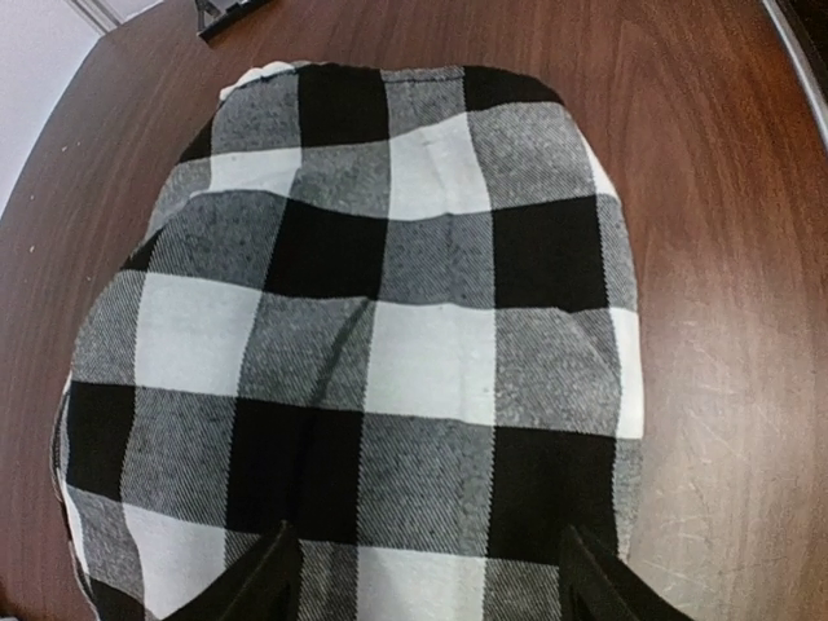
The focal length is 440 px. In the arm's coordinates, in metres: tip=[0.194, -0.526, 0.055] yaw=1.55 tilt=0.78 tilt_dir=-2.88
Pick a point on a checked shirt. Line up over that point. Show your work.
Checked shirt: pixel (414, 324)
Where the gripper would land: (448, 536)
Offset right in the picture ≈ -0.012 m
Offset up in the picture ≈ 0.065 m
Picture right, in the arm's axes = (cos(yaw), sin(yaw)) = (cos(1.55), sin(1.55)) = (0.021, 1.000)
Picture up, in the arm's axes = (-sin(yaw), cos(yaw)) = (-1.000, 0.021)
Move = offset right × picture right + offset up × picture up = -0.012 × (0.021, 1.000) + 0.065 × (-1.000, 0.021) = (-0.065, -0.011) m
Goal = tip + move = (0.194, -0.526) + (-0.065, -0.011) = (0.129, -0.537) m
Length of the move = √((-0.065)² + (-0.011)²) = 0.066 m
Lined up already (within 0.02 m)? 0.066 ≥ 0.02, so no
